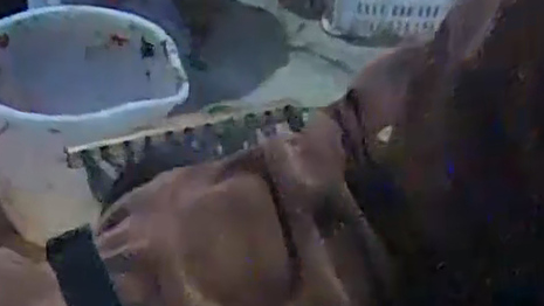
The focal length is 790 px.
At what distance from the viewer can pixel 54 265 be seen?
0.339 m

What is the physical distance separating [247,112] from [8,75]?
13.99 inches

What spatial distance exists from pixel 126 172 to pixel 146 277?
0.501m

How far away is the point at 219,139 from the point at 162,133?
0.212 feet

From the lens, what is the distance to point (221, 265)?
1.189 ft

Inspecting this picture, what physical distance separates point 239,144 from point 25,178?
295 millimetres

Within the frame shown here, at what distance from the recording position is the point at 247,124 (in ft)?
2.889

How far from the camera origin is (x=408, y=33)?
1548mm

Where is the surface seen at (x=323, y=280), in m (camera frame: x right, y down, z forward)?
(0.023, 0.058, 0.363)

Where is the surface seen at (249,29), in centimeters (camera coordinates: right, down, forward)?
(-4.9, -26.6, 170.3)

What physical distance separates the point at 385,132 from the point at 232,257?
0.295 ft

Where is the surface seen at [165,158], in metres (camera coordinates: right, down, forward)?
(-0.116, 0.006, 0.853)

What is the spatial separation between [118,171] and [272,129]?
0.575 feet

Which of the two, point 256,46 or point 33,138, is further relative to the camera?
point 256,46

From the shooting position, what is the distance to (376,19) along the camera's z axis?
152.4 cm

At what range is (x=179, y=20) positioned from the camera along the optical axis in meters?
1.646

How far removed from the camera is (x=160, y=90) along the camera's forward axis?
1.080m

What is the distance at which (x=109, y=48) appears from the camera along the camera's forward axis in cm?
104.4

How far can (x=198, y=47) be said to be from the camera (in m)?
1.704
